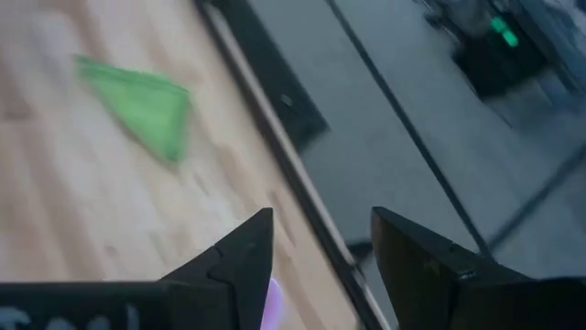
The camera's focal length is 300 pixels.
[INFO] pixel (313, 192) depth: 0.6 m
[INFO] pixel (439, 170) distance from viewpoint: 1.9 m
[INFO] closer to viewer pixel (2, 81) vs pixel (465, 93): pixel (2, 81)
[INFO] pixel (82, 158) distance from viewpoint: 0.5 m
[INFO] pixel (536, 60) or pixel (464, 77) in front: pixel (536, 60)
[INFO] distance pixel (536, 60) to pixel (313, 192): 2.3 m
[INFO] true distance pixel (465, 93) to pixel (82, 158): 2.6 m
